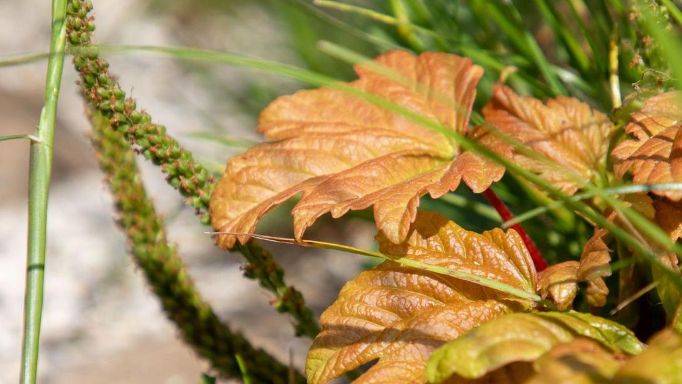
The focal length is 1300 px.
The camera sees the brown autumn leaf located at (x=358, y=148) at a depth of 32 cm.
